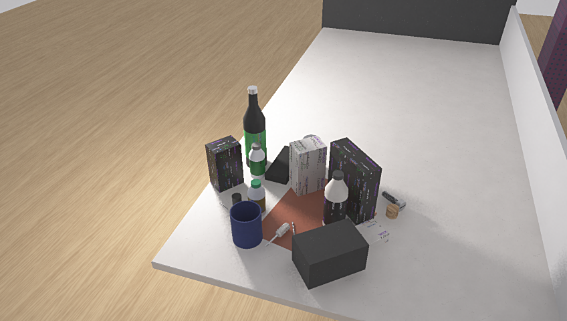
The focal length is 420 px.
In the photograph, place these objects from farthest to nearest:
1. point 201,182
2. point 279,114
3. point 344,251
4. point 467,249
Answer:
point 201,182, point 279,114, point 467,249, point 344,251

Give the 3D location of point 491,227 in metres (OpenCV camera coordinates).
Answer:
(0.620, 0.201, 1.250)

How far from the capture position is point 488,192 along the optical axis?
4.523 feet

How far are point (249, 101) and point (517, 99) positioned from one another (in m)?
1.183

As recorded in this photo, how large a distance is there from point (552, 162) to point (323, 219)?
70.3 centimetres

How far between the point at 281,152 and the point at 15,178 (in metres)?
1.820

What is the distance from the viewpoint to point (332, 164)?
4.226ft

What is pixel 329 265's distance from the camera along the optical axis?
1053mm

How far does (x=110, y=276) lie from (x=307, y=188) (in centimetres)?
108.9

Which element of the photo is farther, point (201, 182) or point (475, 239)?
point (201, 182)

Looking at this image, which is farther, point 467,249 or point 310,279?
point 467,249

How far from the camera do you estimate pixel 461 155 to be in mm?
1544

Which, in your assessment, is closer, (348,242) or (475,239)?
(348,242)

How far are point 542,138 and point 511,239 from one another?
390 millimetres

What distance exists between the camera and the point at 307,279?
106.0cm

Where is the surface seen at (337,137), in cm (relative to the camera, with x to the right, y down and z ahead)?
(21.2, -9.1, 164.6)

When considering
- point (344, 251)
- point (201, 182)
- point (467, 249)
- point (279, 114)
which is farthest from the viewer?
point (201, 182)

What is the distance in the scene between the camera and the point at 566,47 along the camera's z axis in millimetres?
1997

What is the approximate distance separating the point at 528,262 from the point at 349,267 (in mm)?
501

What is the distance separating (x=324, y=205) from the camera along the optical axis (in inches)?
47.67

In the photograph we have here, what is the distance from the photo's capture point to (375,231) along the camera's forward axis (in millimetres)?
1200

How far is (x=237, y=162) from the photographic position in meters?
1.362

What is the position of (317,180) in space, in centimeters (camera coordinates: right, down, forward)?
(11.2, 6.6, 136.3)
